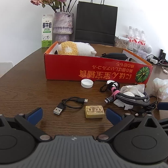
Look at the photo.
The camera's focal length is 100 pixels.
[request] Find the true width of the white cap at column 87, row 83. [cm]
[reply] 3.0cm wide.
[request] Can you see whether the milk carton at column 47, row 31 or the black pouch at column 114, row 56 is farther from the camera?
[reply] Looks like the milk carton.
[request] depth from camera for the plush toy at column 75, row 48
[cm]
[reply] The camera is 28.3cm from the plush toy at column 75, row 48.
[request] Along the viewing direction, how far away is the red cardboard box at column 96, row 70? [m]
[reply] Approximately 0.248m.
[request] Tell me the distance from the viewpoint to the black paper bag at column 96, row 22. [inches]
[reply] That's 20.6in.
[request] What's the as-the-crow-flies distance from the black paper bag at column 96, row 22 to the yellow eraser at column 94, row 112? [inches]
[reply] The distance is about 22.3in.
